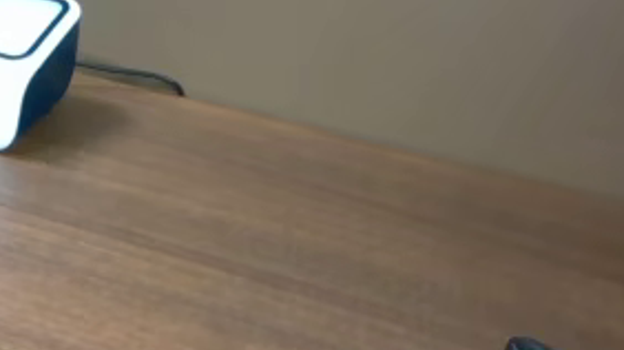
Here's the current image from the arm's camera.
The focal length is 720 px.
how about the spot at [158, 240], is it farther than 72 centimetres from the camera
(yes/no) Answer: No.
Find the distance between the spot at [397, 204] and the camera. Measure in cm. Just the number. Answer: 56.5
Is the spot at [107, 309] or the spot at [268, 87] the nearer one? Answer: spot at [107, 309]
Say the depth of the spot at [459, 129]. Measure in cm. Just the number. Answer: 64.9
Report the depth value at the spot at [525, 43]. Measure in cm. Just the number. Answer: 60.9
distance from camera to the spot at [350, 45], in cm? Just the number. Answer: 61.7
